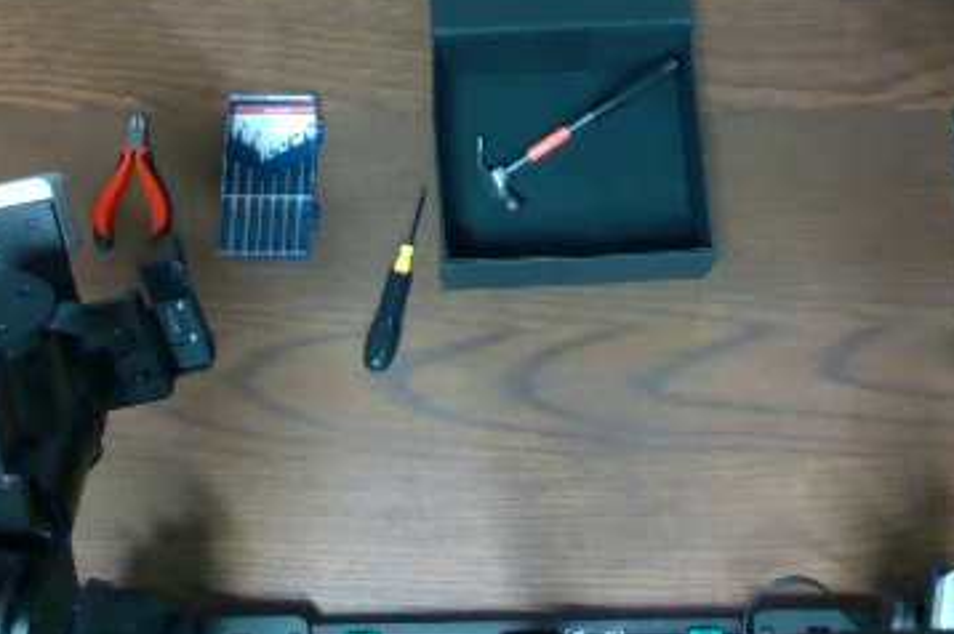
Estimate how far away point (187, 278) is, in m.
0.626
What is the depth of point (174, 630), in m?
0.702
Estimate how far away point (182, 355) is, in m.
0.642
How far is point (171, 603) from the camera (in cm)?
70.6
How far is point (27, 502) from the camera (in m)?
0.494
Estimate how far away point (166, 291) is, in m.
0.628
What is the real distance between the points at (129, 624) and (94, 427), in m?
0.176
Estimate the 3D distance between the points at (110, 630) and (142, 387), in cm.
16.1
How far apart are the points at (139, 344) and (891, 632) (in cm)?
46.0
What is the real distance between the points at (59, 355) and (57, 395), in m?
0.017
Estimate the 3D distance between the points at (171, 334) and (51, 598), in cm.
17.0
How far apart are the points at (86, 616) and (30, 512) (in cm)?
22.5
